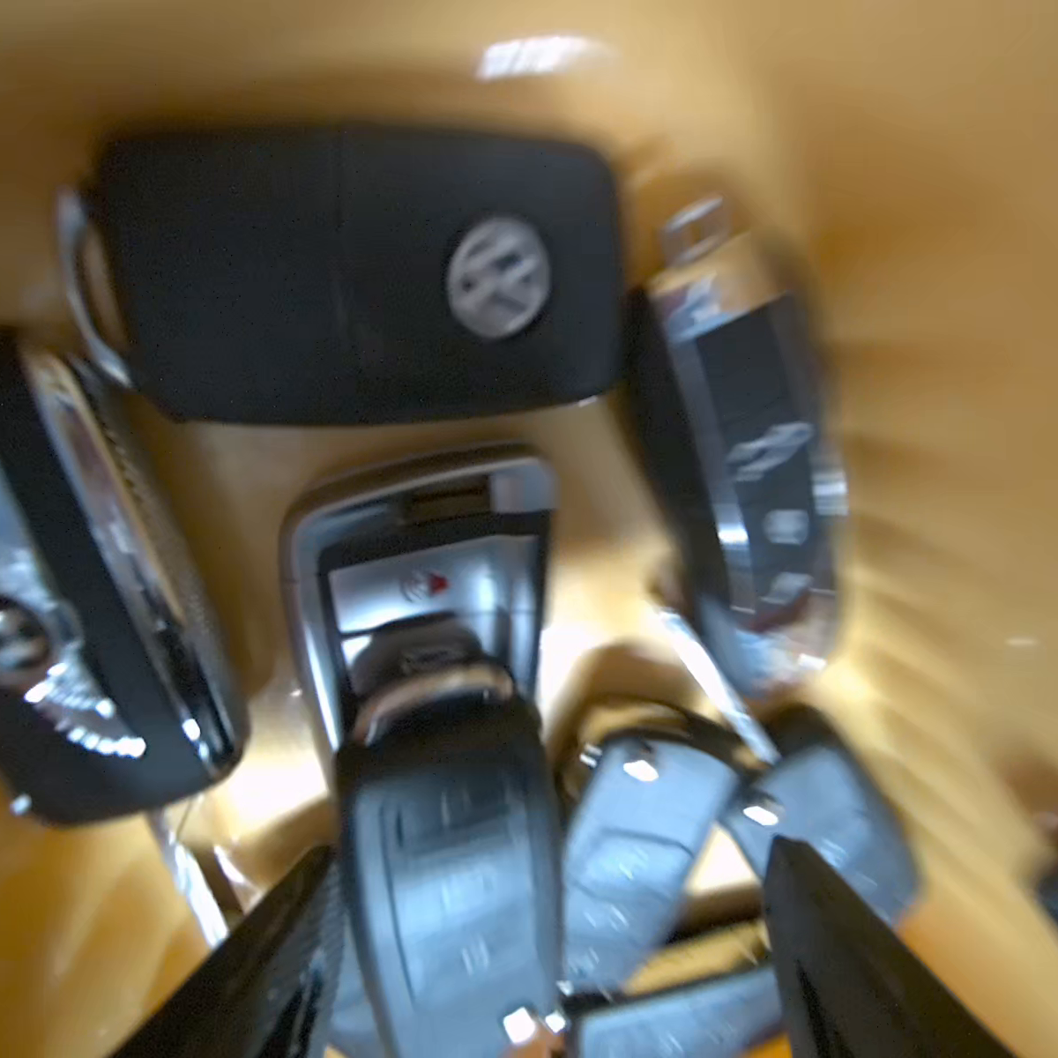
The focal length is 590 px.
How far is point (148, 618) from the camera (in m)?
0.077
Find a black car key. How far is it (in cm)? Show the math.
Position in the image: (657, 795)
Opposite edges: (570, 982), (679, 740)
Size in pixels = √((679 − 570)² + (982 − 740)²) = 265 px
True size ≈ 5.8 cm
Distance from the camera = focal length × true size ÷ size in pixels = 590 × 5.8 ÷ 265 = 12.9 cm
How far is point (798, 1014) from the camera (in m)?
0.085
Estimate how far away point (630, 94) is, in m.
0.082
